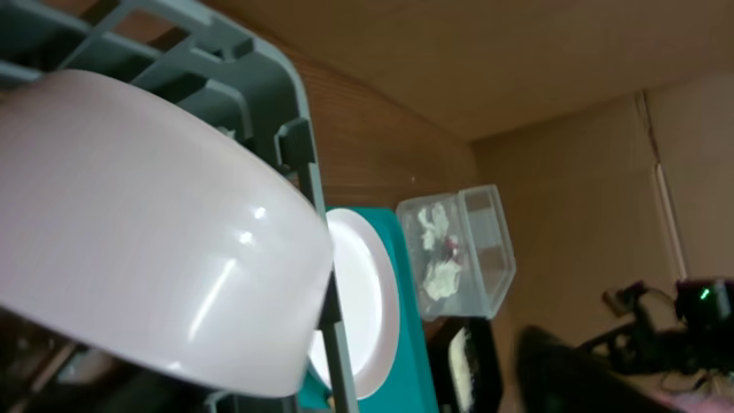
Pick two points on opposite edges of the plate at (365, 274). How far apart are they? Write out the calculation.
Physical size ≈ 18.7 cm
Edges: (354, 212), (383, 381)
Size in the image = √((383 − 354)² + (381 − 212)²) = 171 px
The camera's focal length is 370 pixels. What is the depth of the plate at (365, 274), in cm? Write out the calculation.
Distance = focal length × physical size / size in the image = 370 × 18.7 / 171 = 40.5 cm
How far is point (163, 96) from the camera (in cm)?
23.2
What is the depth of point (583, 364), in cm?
7.1
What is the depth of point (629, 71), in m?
0.733
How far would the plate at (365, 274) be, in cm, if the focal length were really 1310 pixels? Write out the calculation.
Distance = focal length × physical size / size in the image = 1310 × 18.7 / 171 = 143.3 cm
